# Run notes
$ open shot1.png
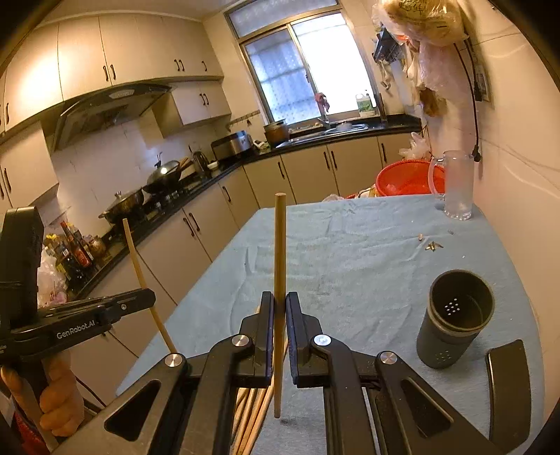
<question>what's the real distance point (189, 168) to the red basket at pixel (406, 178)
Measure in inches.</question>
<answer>70.5 inches</answer>
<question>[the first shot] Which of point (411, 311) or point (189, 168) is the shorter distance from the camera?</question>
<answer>Point (411, 311)</answer>
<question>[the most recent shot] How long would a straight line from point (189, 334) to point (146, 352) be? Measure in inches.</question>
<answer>4.4 inches</answer>
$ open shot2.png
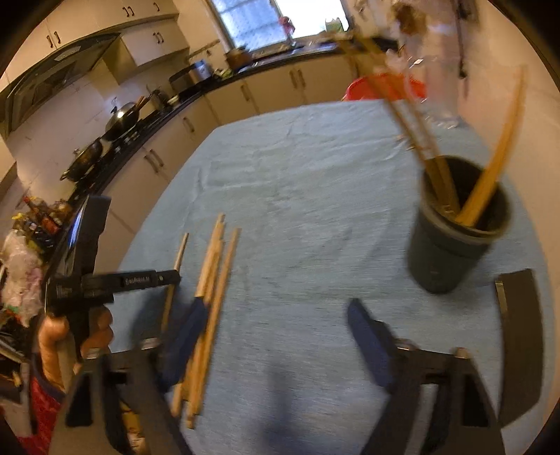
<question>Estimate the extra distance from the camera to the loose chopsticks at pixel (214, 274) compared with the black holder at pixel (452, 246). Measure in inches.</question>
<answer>5.8 inches</answer>
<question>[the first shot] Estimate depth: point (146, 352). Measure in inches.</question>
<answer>13.4 inches</answer>
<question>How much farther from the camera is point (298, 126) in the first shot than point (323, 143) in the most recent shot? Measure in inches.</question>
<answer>62.8 inches</answer>
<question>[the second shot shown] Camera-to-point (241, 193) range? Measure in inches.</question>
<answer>13.3 inches</answer>
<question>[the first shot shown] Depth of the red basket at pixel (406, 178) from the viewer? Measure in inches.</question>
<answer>33.3 inches</answer>
